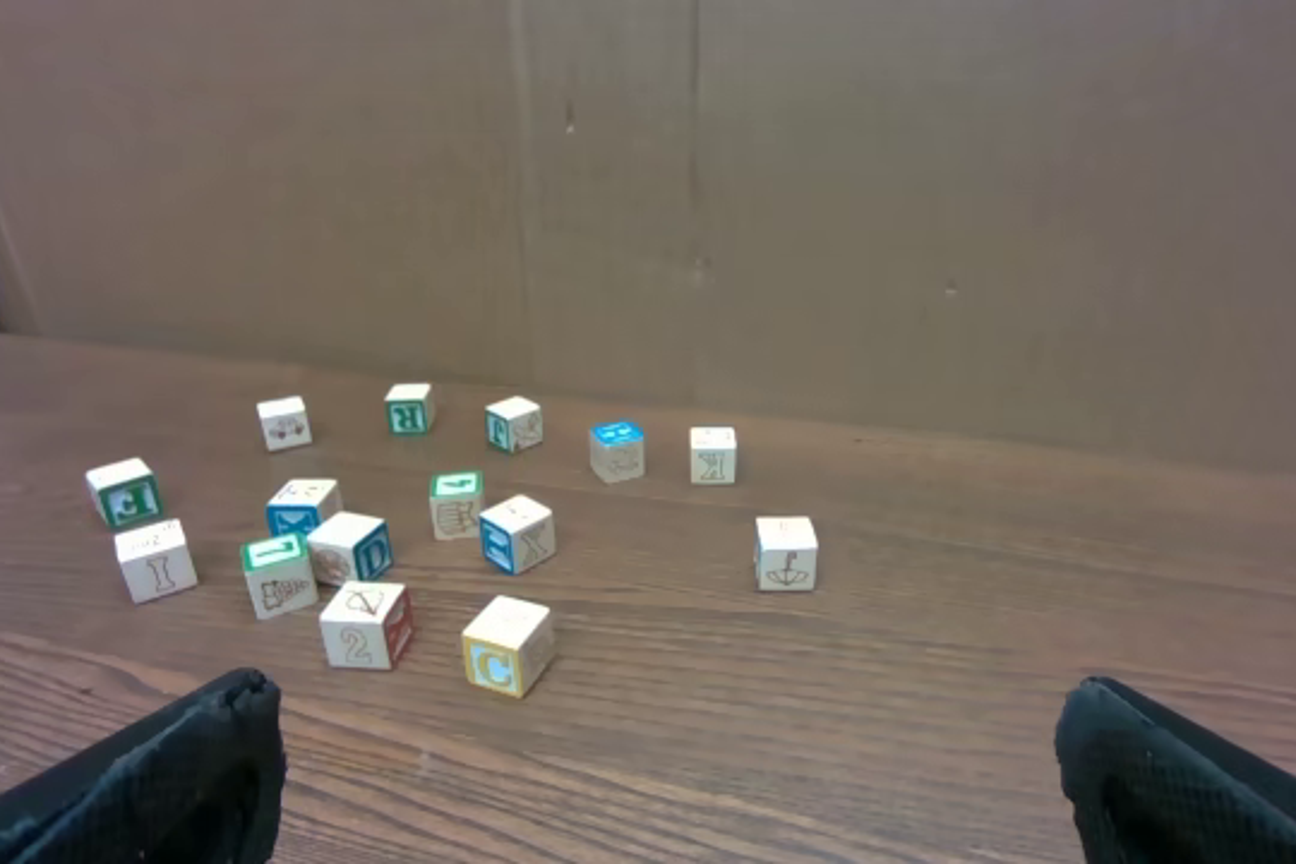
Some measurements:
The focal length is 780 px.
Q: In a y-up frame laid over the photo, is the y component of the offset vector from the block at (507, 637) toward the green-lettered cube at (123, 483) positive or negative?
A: Positive
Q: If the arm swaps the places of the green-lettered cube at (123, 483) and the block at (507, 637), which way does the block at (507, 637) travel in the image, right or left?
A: Left
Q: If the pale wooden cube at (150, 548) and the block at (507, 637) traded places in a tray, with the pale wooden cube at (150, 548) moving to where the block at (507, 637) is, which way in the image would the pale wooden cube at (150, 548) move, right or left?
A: Right
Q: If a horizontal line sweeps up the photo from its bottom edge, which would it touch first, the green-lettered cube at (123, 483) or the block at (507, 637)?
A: The block
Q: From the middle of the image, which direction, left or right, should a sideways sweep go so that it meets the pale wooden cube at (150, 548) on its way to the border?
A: Left
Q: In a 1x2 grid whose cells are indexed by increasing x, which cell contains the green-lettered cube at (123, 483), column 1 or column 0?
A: Column 0
